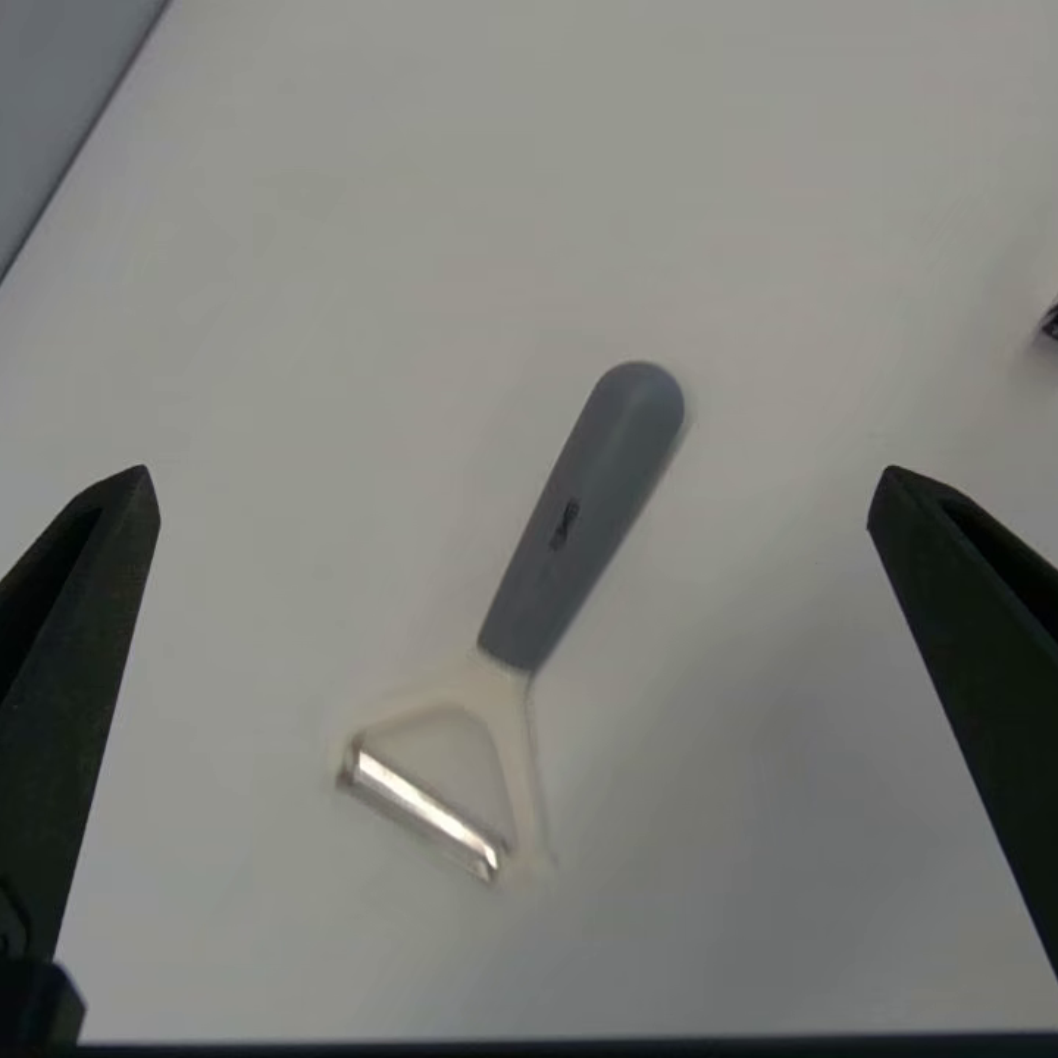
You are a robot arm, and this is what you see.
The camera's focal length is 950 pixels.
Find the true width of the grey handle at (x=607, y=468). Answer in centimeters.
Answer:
The grey handle at (x=607, y=468): about 2.3 centimeters.
